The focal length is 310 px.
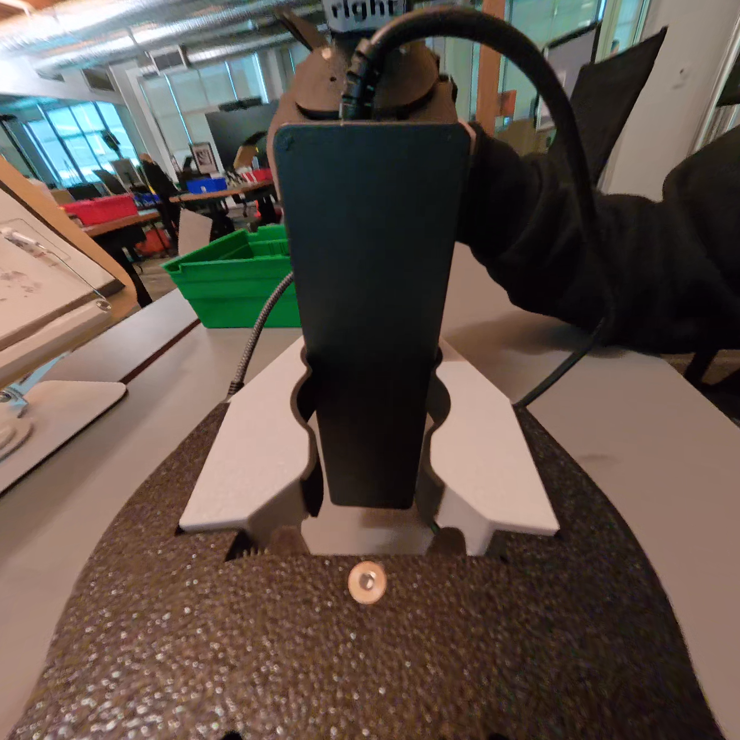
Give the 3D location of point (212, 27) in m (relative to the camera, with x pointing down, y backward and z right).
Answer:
(-5.057, -4.585, -2.325)

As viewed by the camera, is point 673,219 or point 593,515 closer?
point 593,515

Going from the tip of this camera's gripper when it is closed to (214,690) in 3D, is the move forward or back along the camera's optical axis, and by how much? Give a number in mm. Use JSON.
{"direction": "back", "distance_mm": 113}

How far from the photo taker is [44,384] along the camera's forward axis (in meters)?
0.40

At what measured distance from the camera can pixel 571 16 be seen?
13.903 feet

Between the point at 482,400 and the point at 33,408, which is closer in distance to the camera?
the point at 482,400

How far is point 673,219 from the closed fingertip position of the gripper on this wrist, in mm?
272

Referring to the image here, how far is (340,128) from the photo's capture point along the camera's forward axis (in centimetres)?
6.9

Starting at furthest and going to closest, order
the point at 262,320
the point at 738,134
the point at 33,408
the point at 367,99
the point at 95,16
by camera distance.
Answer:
the point at 95,16 → the point at 33,408 → the point at 738,134 → the point at 262,320 → the point at 367,99

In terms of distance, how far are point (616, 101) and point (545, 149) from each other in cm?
381.4

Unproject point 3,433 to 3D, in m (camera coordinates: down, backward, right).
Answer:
(0.064, -0.314, -0.371)

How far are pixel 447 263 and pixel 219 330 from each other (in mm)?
466

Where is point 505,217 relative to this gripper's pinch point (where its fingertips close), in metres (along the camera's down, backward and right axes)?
(-0.103, -0.086, 0.104)

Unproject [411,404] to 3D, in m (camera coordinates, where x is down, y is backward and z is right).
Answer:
(0.013, -0.118, 0.016)

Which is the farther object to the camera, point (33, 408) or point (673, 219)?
point (33, 408)

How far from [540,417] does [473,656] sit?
0.24 meters

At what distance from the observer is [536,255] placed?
249 mm

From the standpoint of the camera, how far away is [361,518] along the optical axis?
0.668 feet

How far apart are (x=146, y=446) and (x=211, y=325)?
242 millimetres

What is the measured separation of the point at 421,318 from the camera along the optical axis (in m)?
0.10

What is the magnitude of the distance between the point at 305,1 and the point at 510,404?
21.980 feet

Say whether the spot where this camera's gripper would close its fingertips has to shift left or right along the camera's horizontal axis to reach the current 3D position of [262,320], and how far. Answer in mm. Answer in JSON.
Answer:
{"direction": "left", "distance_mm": 63}

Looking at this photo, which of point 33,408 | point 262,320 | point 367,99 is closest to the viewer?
point 367,99

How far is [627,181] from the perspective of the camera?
3.13 metres

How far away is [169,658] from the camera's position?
4.2 centimetres

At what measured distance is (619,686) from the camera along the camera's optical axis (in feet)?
0.13

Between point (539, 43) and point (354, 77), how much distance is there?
22.197 feet
